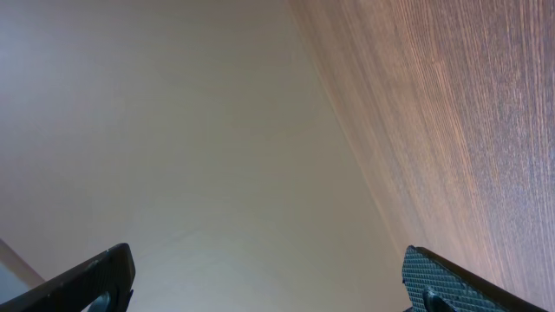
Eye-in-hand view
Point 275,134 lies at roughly 609 mm from the camera.
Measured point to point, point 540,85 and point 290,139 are 474 mm apart.
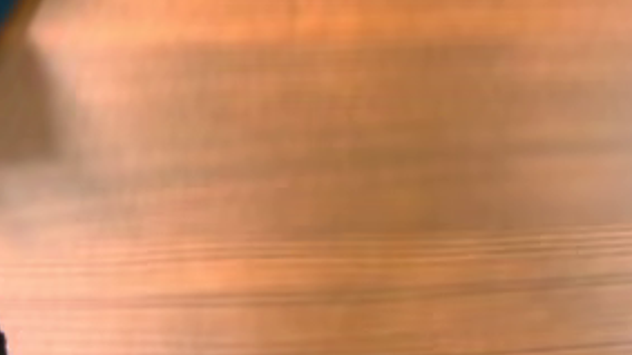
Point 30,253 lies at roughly 448 mm from the camera.
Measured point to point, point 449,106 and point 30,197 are 261 mm apart.
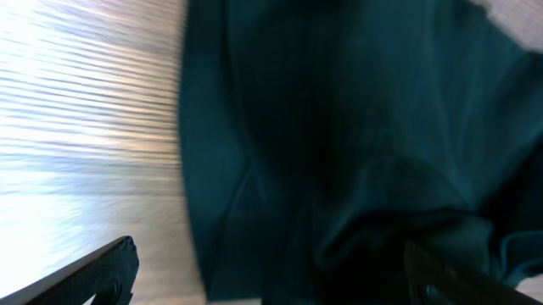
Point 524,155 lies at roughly 210 mm from the camera.
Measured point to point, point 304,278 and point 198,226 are 73 mm apart.
